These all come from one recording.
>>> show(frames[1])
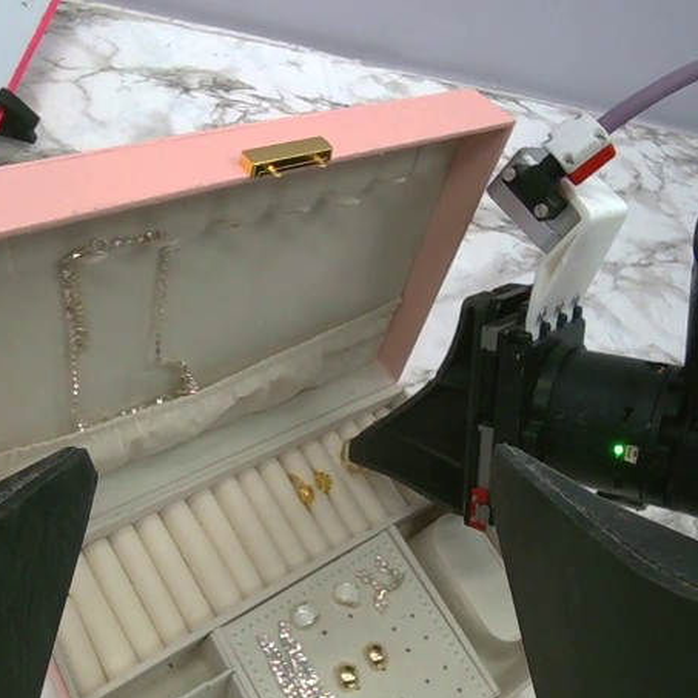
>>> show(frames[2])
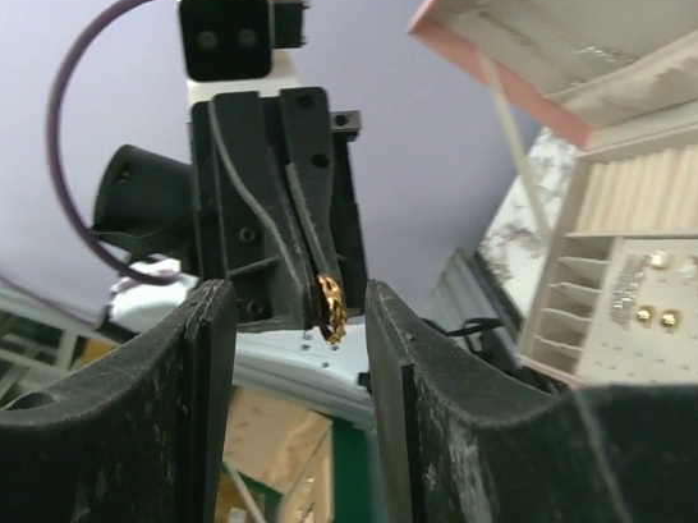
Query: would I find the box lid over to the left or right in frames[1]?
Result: Left.
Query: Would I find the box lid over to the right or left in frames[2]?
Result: Right.
